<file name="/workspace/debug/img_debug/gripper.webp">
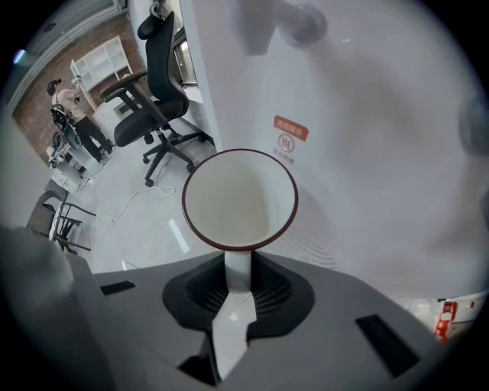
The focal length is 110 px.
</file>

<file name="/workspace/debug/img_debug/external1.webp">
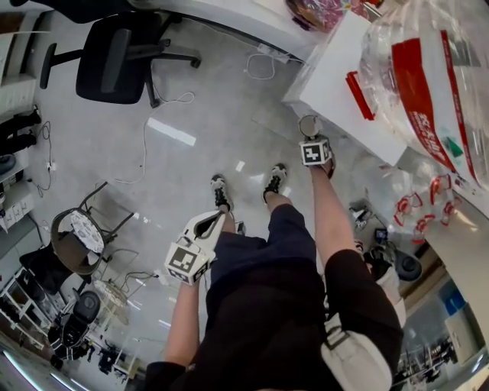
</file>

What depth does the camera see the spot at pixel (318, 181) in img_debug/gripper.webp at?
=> About 9 cm.
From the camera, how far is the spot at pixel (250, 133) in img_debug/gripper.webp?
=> About 12 cm.
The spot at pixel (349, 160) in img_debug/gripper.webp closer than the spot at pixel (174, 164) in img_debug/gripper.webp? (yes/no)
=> Yes.
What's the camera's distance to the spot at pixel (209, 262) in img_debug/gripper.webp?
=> About 8 cm.
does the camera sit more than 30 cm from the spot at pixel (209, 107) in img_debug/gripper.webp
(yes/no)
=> No.
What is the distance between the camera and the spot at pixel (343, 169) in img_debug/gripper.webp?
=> About 7 cm.
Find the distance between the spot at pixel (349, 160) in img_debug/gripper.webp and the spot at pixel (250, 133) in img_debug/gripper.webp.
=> About 10 cm.
